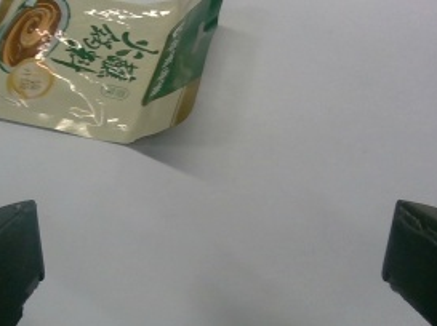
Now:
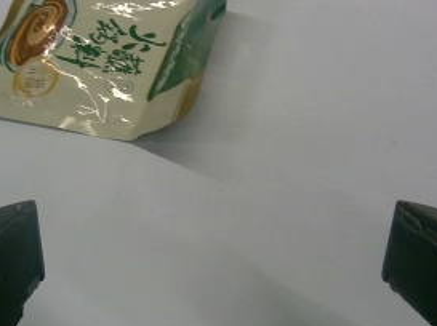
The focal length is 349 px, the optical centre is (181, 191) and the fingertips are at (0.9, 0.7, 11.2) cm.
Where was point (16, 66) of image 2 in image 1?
[10, 66]
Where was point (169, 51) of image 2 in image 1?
[162, 59]
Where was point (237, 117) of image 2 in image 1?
[227, 124]
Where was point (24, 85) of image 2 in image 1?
[19, 86]
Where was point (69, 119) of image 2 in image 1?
[66, 121]
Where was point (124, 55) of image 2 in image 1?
[118, 61]
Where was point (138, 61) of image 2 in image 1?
[132, 67]
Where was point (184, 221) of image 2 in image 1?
[181, 221]
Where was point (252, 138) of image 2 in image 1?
[241, 144]
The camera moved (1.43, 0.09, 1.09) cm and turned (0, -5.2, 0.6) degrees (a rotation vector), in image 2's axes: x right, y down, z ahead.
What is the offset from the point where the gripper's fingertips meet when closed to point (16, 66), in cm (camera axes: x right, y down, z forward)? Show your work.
In image 1: (10, 66)
Lens distortion: small
Corrected for the turn = (10, 66) rotated by (0, 5.2, -0.6) degrees = (46, 72)
Disparity in x = 46 − 16 = 30 px
Pixels from centre = 46 − 181 = -135 px
Depth = (focal length × move right − pixels from centre × move ahead) / disparity = (349 × 1.43 − (-135) × 1.09) / 30 = (499.07 − (-147.15)) / 30 = 646.22 / 30 = 21.5 cm
Right of the camera ≈ -10.3 cm
Down from the camera ≈ -7.8 cm
Offset = (right, down, depth) − fingertips = (-10.3, -7.8, 21.5) − (0.9, 0.7, 11.2) = (-11.2, -8.5, 10.3) cm
Between the fingers? no
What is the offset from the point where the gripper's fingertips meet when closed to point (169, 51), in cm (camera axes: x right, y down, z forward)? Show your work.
In image 1: (162, 59)
Lens distortion: small
Corrected for the turn = (162, 59) rotated by (0, 5.2, -0.6) degrees = (192, 59)
Disparity in x = 192 − 169 = 23 px
Pixels from centre = 192 − 181 = 11 px
Depth = (focal length × move right − pixels from centre × move ahead) / disparity = (349 × 1.43 − 11 × 1.09) / 23 = (499.07 − 11.99) / 23 = 487.08 / 23 = 21.2 cm
Right of the camera = (x − centre x) × depth / focal length = (169 − 181) × 21.2 / 349 = -0.7 cm
Down from the camera = (y − centre y) × depth / focal length = (51 − 191) × 21.2 / 349 = -8.5 cm
Offset = (right, down, depth) − fingertips = (-0.7, -8.5, 21.2) − (0.9, 0.7, 11.2) = (-1.6, -9.2, 10.0) cm
Between the fingers? no
